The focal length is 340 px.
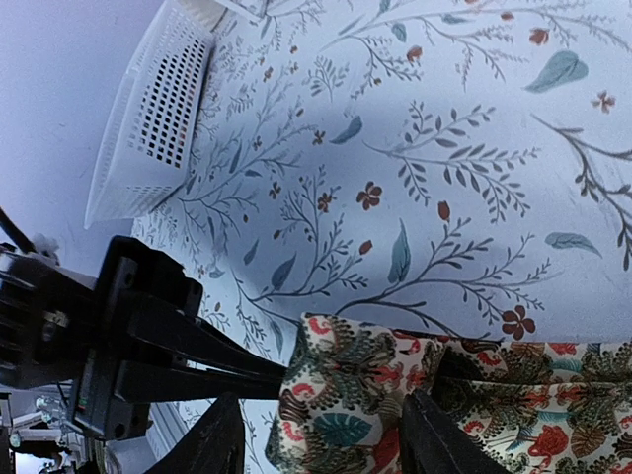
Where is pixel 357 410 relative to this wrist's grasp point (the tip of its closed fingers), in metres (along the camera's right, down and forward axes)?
(0.011, 0.002, 0.002)

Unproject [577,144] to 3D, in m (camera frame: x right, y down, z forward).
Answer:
(0.108, -0.038, 0.109)

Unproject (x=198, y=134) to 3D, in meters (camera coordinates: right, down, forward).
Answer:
(-0.156, -0.131, 0.412)

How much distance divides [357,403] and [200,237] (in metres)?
0.28

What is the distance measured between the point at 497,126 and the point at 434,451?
0.450 feet

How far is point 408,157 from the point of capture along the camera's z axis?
6.80 inches

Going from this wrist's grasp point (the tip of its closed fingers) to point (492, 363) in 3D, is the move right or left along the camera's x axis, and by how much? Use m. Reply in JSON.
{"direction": "right", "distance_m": 0.069}

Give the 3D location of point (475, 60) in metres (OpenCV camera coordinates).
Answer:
(0.084, -0.092, 0.149)

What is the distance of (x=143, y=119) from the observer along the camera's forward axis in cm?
34.2

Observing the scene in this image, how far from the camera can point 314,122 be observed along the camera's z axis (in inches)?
9.32

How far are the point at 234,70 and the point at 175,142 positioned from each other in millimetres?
116

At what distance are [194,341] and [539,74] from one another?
0.20 metres

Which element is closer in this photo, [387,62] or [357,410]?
[357,410]

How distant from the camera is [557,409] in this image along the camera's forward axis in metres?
0.09

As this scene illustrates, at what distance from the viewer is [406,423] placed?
92 mm

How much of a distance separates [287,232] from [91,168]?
576 mm

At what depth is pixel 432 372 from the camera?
11.2 cm

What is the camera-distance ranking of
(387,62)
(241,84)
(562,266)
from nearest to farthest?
(562,266) < (387,62) < (241,84)

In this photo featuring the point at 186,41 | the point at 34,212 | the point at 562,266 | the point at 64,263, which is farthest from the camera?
the point at 64,263

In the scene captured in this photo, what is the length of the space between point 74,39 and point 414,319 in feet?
2.52

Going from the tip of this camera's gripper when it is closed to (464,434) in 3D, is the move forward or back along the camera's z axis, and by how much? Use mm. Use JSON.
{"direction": "back", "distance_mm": 29}

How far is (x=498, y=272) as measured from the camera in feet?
0.42

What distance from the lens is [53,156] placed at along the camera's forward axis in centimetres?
51.7

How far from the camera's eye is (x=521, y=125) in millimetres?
128

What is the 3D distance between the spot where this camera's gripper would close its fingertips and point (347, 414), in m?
0.008

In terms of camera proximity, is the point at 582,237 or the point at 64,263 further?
the point at 64,263

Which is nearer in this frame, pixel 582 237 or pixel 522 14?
pixel 582 237
